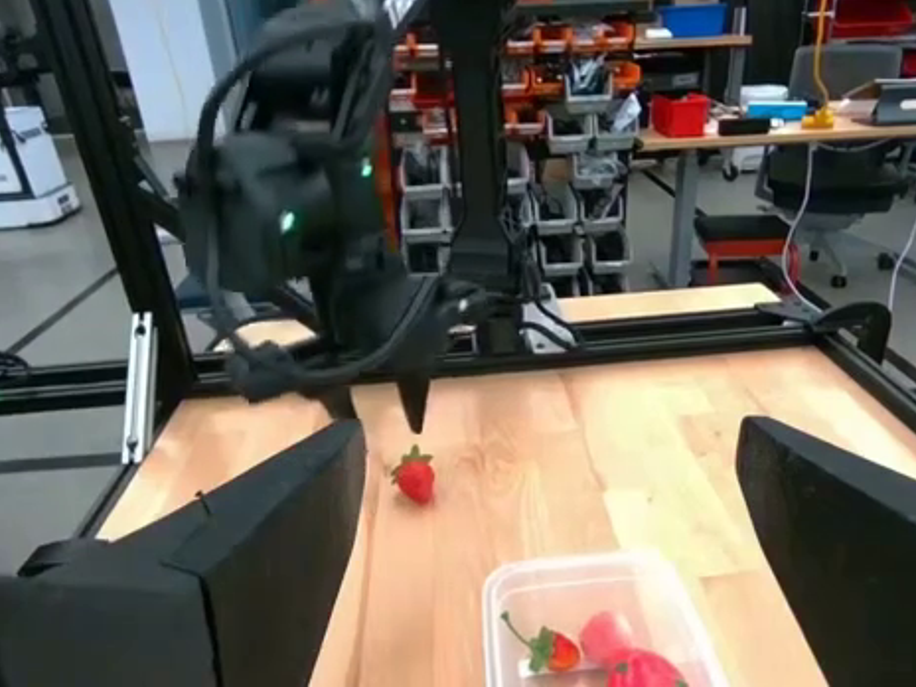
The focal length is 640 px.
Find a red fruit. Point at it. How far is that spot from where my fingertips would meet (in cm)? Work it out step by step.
Where the fingertips would meet: at (550, 443), depth ≈ 10.9 cm
Red fruit: at (607, 636), depth ≈ 38.6 cm
Forward = object depth − fingertip depth = 38.6 − 10.9 = 27.7 cm
Right of the fingertips ≈ 6.2 cm
Down from the fingertips ≈ 16.5 cm
Straight-line distance = √(forward² + right² + down²) = √(27.7² + 6.2² + 16.5²) = 32.8 cm
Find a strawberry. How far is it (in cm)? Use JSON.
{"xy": [413, 472], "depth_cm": 52.7}
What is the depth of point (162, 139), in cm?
529.2
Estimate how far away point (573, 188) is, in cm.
224.9
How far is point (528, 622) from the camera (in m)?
0.401
